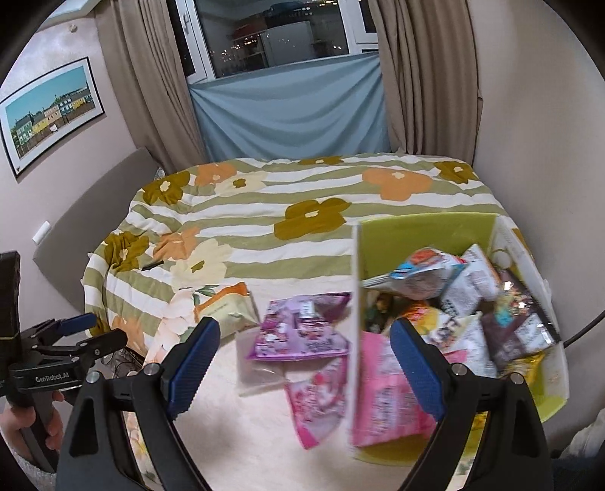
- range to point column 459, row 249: 32.7 cm
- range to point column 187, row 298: 45.2 cm
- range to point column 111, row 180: 97.4 cm
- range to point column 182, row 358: 7.5 cm
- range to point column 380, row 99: 110.0 cm
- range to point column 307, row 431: 23.7 cm
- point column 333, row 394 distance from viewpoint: 24.2 cm
